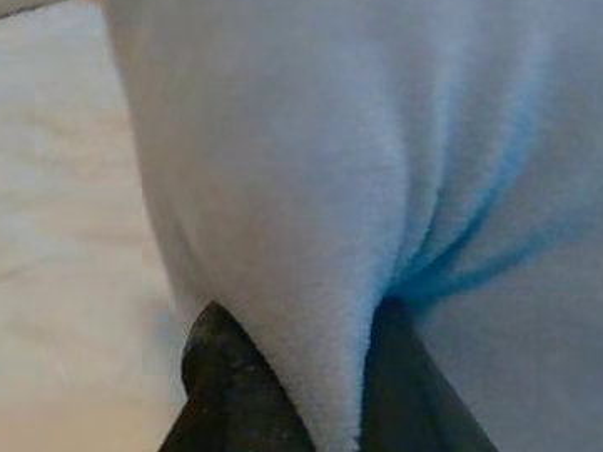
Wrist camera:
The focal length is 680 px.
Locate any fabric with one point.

(333,419)

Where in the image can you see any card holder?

I can't tell, because I don't see any card holder.

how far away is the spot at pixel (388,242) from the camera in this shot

~3 inches.

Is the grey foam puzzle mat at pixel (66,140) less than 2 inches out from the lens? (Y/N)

This image doesn't seem to have a grey foam puzzle mat in it.

